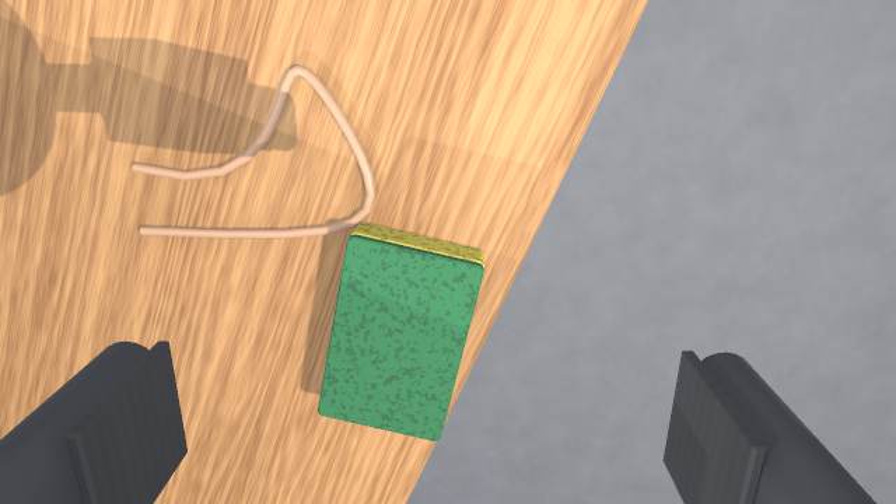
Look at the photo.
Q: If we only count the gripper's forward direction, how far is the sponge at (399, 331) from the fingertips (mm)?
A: It's 191 millimetres.
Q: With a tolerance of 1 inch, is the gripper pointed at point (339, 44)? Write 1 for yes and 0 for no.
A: 0
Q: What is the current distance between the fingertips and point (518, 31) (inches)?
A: 9.2 inches away.
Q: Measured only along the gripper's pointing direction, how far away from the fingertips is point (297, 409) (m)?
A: Estimated 0.223 metres.
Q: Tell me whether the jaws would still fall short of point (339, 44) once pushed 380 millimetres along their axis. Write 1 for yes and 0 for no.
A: 0
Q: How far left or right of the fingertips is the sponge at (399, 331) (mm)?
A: For the sponge at (399, 331): 25 millimetres to the left.
